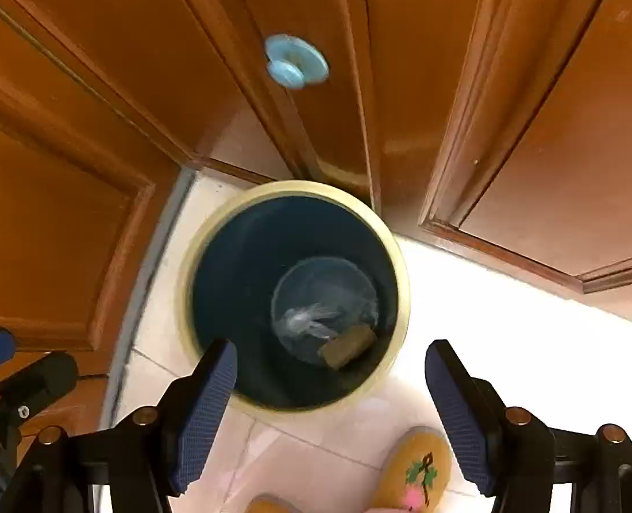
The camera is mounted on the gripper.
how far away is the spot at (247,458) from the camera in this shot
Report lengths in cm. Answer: It's roughly 57.4 cm from the lens.
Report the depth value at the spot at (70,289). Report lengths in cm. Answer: I'd estimate 50.7 cm.
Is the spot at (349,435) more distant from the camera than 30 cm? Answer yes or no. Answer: Yes.
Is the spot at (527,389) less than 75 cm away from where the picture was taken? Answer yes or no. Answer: Yes.
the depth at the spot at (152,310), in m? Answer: Approximately 0.681 m.
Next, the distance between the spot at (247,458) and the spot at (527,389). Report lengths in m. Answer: Around 0.507 m, point to point.
